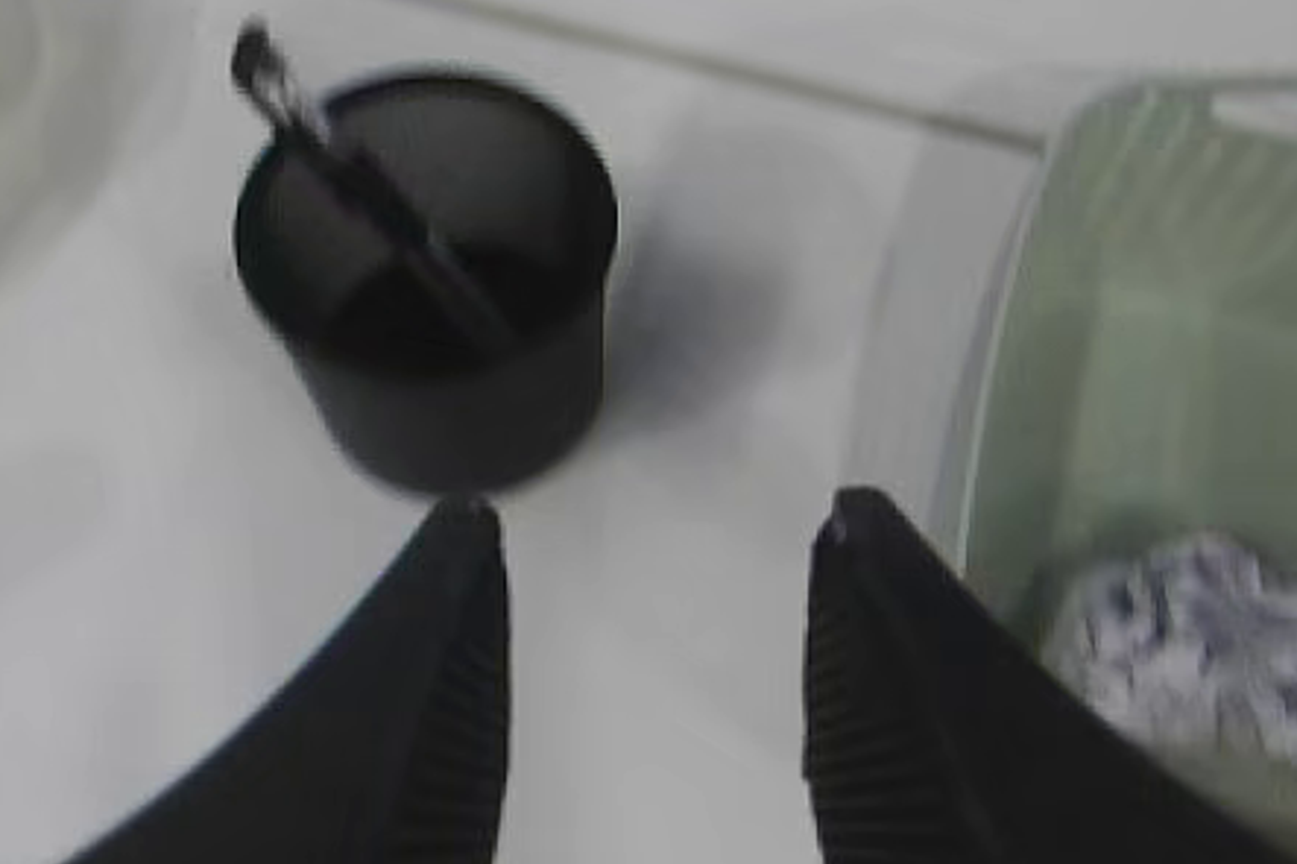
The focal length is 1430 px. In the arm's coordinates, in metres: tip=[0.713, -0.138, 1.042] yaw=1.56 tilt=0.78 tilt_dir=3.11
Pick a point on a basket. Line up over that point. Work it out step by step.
Basket: pixel (1245, 379)
Spot straight below the gripper: (608, 694)
Gap right in the picture ≈ 0.181 m
Gap up in the picture ≈ 0.085 m
Picture right, in the arm's axes = (cos(yaw), sin(yaw)) = (cos(1.56), sin(1.56)) = (0.011, 1.000)
Picture up, in the arm's axes = (-sin(yaw), cos(yaw)) = (-1.000, 0.011)
Move = gap right × picture right + gap up × picture up = 0.181 × (0.011, 1.000) + 0.085 × (-1.000, 0.011) = (-0.083, 0.182) m
Target = tip + move = (0.713, -0.138) + (-0.083, 0.182) = (0.630, 0.044) m
Distance to move = √((-0.083)² + 0.182²) = 0.200 m
Lined up before the move (within 0.02 m)? 0.200 ≥ 0.02, so no
